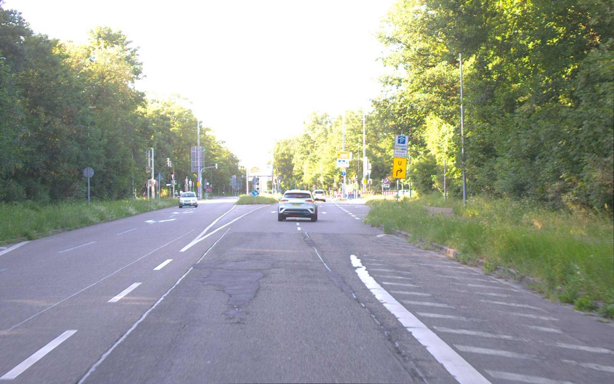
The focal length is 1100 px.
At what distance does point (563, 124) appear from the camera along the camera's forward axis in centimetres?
3767

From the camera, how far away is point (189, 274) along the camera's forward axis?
20328mm

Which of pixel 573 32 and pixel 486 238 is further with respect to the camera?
pixel 573 32

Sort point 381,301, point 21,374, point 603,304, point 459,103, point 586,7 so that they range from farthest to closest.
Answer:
point 459,103 > point 586,7 > point 381,301 > point 603,304 > point 21,374

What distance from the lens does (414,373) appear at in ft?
31.3

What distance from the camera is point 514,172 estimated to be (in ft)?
158

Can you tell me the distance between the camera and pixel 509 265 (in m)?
20.8

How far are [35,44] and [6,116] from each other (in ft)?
85.9

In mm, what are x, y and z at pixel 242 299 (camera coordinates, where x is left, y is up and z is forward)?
(892, -1578, 15624)

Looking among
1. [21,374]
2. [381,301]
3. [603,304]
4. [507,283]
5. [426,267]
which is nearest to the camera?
[21,374]

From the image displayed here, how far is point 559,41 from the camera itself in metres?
35.3

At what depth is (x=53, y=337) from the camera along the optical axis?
1148 centimetres

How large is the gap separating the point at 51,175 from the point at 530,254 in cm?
5941

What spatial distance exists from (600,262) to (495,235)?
6.84m

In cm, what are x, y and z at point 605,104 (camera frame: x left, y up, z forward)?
(-902, 249, 3292)

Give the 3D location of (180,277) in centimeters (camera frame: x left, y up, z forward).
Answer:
(219, -156, 1926)

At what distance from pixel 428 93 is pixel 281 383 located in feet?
188

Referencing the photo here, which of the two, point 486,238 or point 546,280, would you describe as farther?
point 486,238

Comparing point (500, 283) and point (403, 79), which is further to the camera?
point (403, 79)

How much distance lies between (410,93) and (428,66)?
2.65 meters

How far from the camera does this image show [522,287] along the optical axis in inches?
732

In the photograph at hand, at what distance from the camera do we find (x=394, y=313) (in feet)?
46.1

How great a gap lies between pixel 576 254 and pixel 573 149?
1863cm
